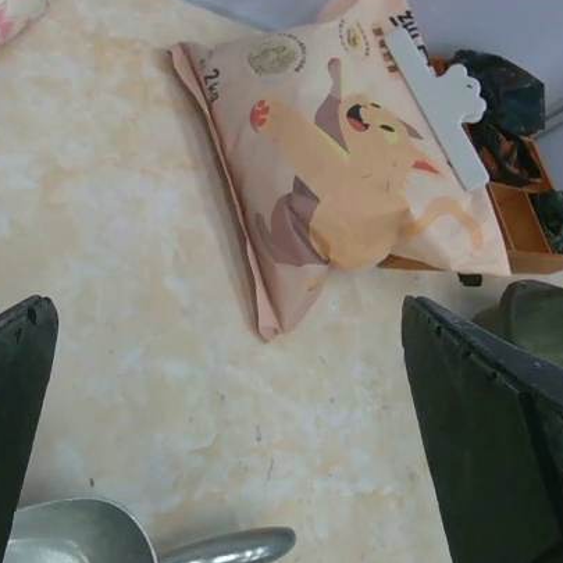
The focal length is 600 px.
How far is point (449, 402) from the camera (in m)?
0.116
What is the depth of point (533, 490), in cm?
8.5
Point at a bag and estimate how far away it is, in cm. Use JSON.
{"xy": [349, 195], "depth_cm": 42.6}
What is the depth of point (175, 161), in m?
0.472
